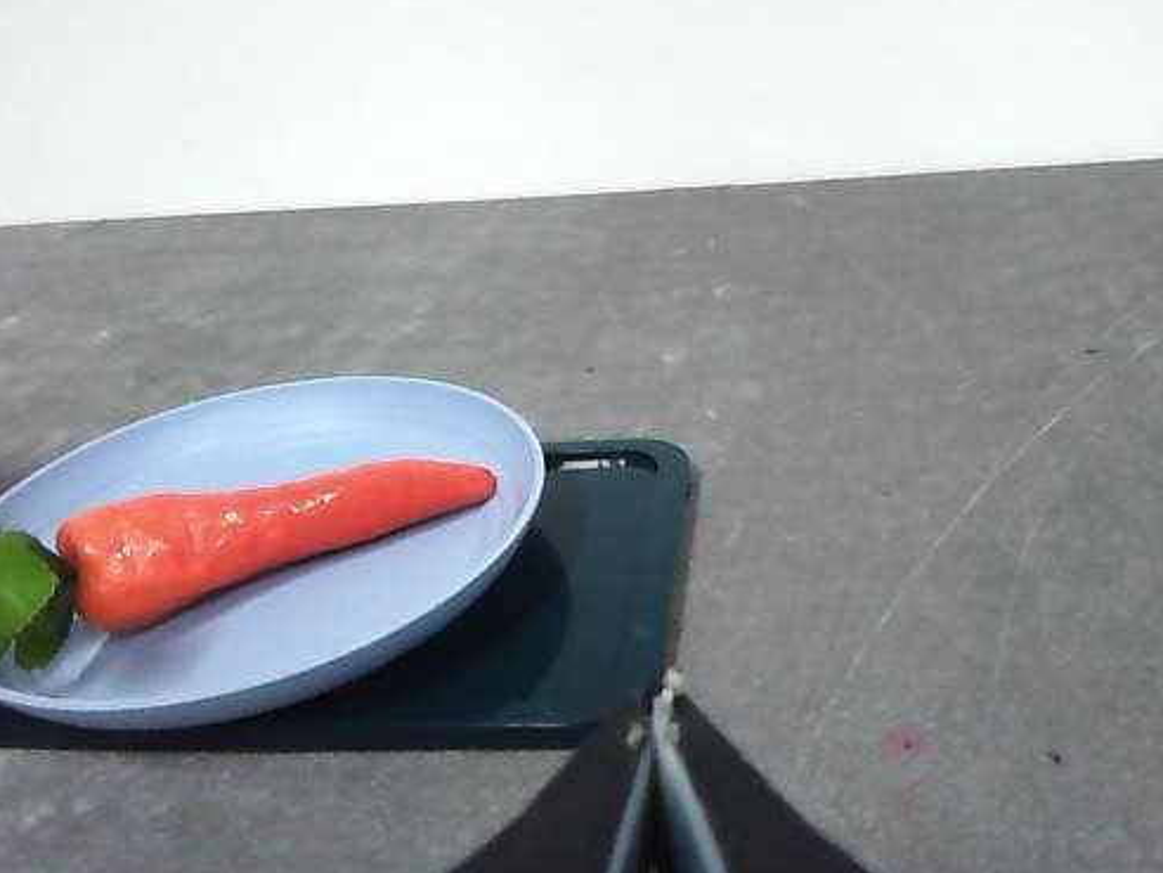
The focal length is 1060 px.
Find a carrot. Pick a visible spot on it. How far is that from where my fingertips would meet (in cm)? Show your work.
Where the fingertips would meet: at (663, 771), depth ≈ 12.3 cm
Carrot: at (150, 554), depth ≈ 32.3 cm
Forward = object depth − fingertip depth = 32.3 − 12.3 = 20.0 cm
Right of the fingertips ≈ -15.3 cm
Down from the fingertips ≈ -1.8 cm
Straight-line distance = √(forward² + right² + down²) = √(20.0² + (-15.3)² + (-1.8)²) = 25.2 cm
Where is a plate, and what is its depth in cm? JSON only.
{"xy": [301, 630], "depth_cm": 33.6}
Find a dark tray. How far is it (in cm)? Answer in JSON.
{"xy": [559, 642], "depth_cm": 32.5}
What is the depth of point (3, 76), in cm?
74.0
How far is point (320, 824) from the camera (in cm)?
28.0
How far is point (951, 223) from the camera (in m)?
0.624
